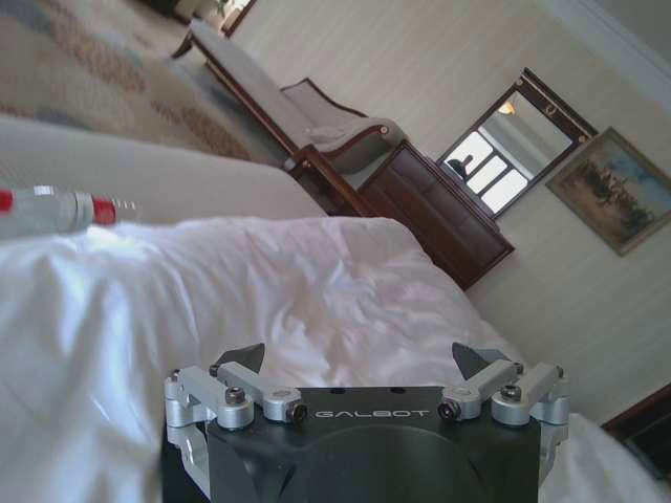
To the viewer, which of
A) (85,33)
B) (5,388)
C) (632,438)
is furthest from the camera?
(632,438)

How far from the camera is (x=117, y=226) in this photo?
43.9 centimetres

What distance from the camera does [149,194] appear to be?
87.8cm

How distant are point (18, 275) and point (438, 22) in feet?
12.33

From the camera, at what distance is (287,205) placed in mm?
1464

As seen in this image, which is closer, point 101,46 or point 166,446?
point 166,446

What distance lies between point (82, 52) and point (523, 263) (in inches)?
129.82

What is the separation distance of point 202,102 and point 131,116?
107.0cm

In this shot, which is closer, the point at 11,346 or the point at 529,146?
the point at 11,346

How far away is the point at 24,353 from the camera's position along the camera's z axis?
263mm

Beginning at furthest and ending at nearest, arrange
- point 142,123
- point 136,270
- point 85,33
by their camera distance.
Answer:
point 85,33
point 142,123
point 136,270

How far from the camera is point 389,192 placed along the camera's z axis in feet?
10.39

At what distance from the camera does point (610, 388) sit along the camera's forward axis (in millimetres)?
3223

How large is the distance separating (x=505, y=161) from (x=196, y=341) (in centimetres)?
334.4

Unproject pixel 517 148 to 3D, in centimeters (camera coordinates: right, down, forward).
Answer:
(141.8, -86.4, 324.2)

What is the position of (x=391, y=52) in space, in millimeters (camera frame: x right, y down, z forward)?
(458, -1738, 3485)

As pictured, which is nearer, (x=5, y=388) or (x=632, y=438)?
(x=5, y=388)

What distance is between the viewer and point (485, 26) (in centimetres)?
323.1

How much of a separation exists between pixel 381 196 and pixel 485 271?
0.96 meters

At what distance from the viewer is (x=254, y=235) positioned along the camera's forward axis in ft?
1.99

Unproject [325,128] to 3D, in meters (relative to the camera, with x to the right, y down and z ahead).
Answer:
(-0.093, -1.003, 3.200)

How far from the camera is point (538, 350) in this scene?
336.7 centimetres

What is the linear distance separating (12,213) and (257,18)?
3.95m
